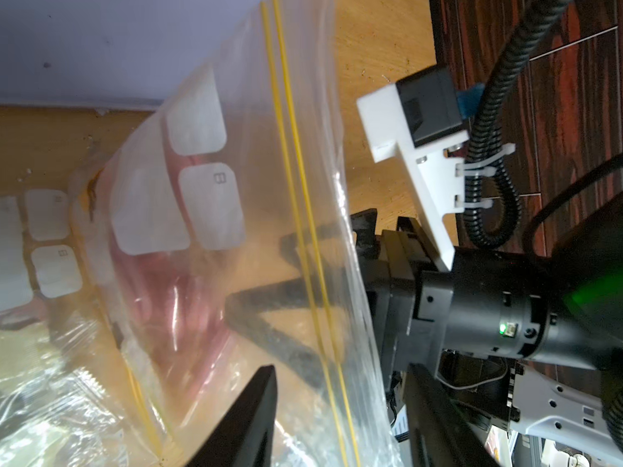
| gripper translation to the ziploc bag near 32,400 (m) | left: 0.159, down: 0.055, forward: 0.028 |
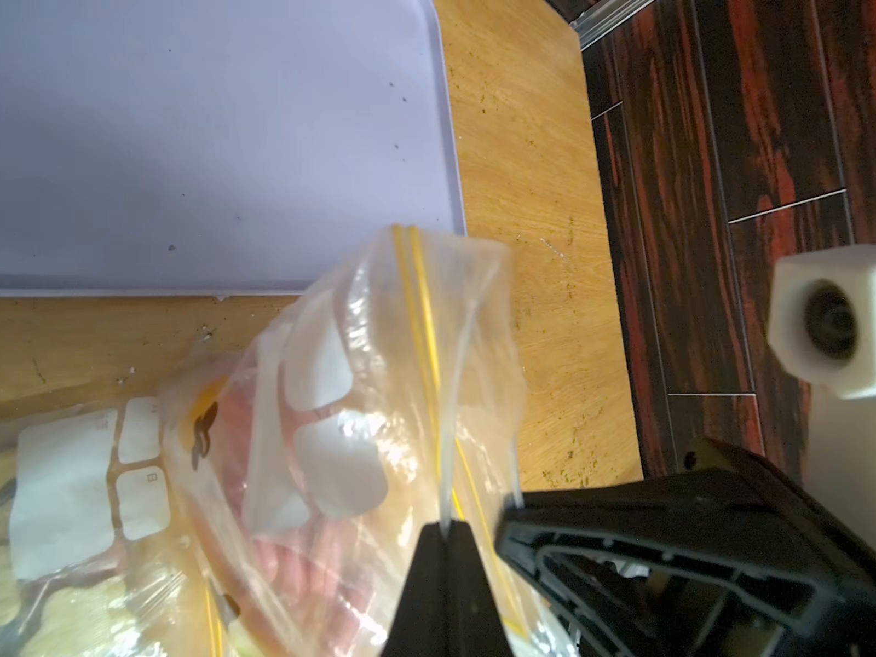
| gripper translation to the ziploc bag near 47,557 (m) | left: 0.143, down: 0.041, forward: 0.023 |
